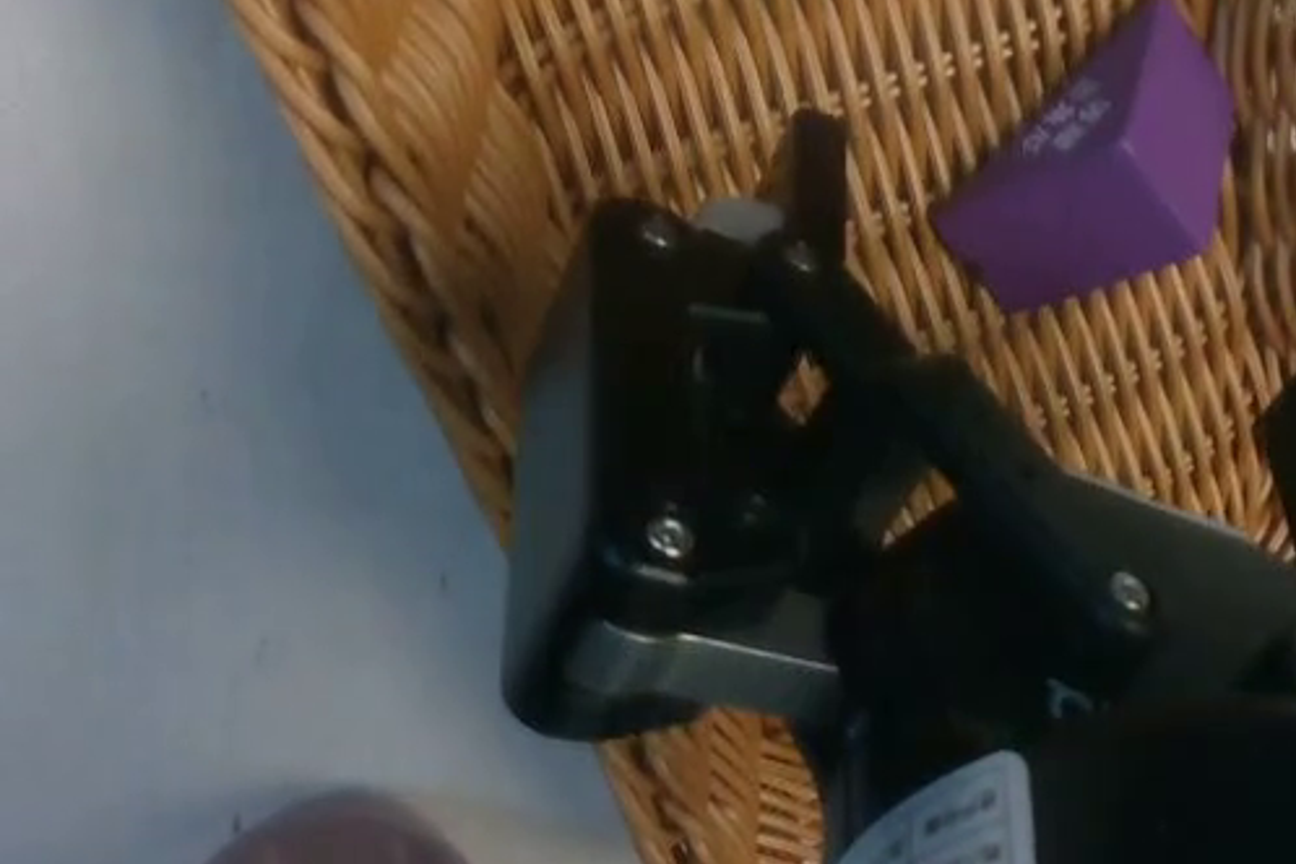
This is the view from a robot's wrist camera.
To pick up the purple block, how wide is it across (cm)?
3.8 cm
Guess the length of the purple block. Answer in cm.
5.9 cm
Compute the depth of the purple block in camera coordinates. Answer in cm.
27.9 cm
